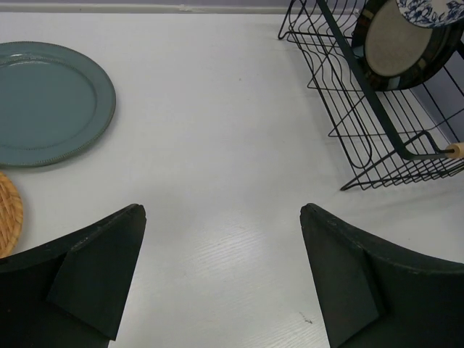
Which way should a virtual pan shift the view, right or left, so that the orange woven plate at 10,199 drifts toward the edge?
right

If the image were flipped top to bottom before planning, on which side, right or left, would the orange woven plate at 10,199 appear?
left

